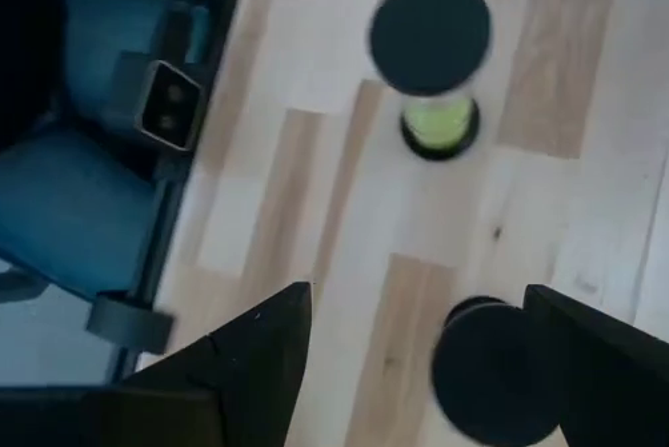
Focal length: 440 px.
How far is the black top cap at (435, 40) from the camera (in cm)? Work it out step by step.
Physical span ≈ 4.3 cm
Edges: (371, 40), (488, 40)
Apparent span = 488 − 371 = 117 px
Depth = focal length × physical span / apparent span = 440 × 4.3 / 117 = 16.2 cm
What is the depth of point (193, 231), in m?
0.279
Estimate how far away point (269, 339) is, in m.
0.076
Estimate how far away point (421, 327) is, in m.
0.245
